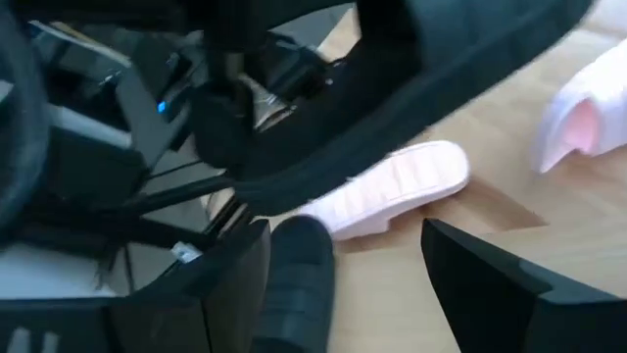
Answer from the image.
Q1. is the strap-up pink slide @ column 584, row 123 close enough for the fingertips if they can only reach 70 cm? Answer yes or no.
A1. Yes

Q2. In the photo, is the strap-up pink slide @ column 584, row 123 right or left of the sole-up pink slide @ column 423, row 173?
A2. Right

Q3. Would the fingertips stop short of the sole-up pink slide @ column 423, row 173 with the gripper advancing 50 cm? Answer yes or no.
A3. No

